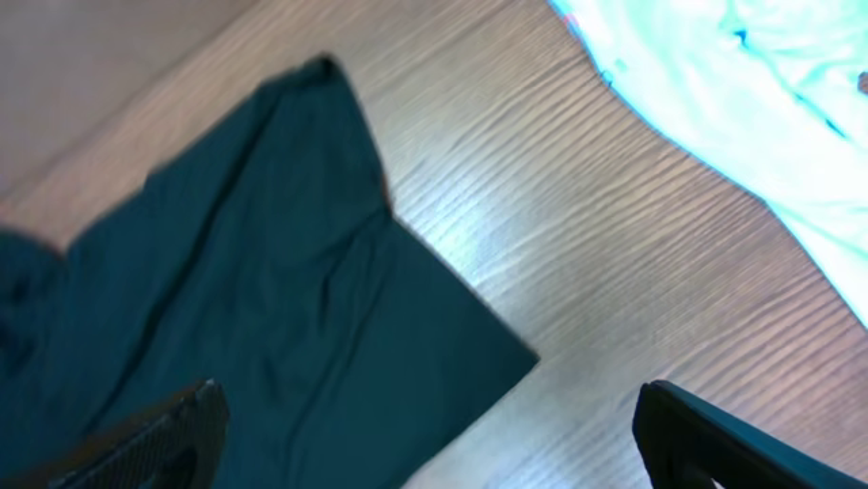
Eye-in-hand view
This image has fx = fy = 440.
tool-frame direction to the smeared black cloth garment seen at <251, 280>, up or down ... Down.
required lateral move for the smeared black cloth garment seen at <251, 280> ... Left.
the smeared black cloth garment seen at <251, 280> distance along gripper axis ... 0.32 m.
